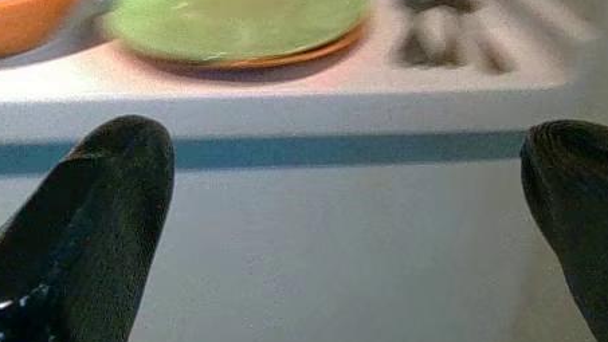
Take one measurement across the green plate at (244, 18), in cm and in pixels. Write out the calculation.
Physical size ≈ 21.1 cm
Endpoints: (105, 18), (364, 18)
Apparent size = 364 - 105 = 259 px
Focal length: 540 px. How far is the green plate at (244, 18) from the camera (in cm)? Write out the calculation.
Distance from the camera = focal length × physical size / apparent size = 540 × 21.1 / 259 = 44.0 cm
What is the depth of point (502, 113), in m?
0.360
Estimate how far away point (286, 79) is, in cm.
37.6
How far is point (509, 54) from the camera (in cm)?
41.5
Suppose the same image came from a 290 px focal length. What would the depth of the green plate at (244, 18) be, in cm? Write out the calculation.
Distance from the camera = focal length × physical size / apparent size = 290 × 21.1 / 259 = 23.6 cm
